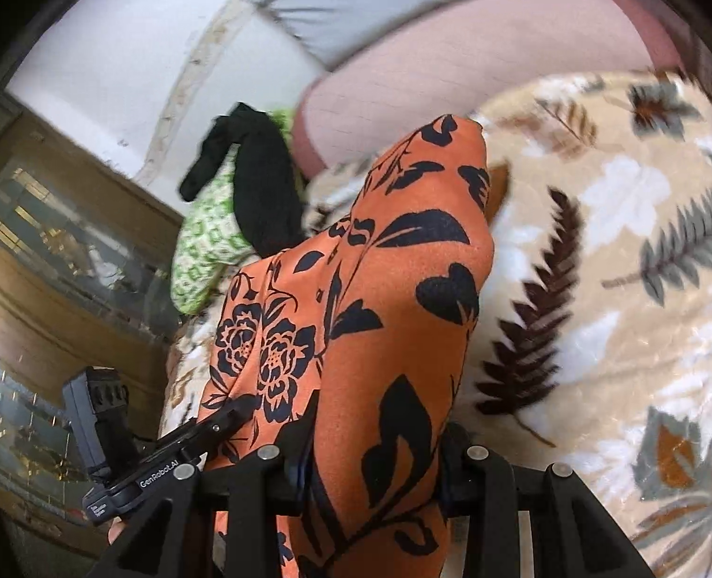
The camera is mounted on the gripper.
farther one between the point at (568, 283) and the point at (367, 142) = The point at (367, 142).
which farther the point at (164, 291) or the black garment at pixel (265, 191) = The point at (164, 291).
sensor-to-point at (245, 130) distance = 570mm.
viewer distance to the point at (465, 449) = 72mm.
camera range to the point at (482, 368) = 204mm.
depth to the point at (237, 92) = 683mm.
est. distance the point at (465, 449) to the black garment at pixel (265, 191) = 550mm.
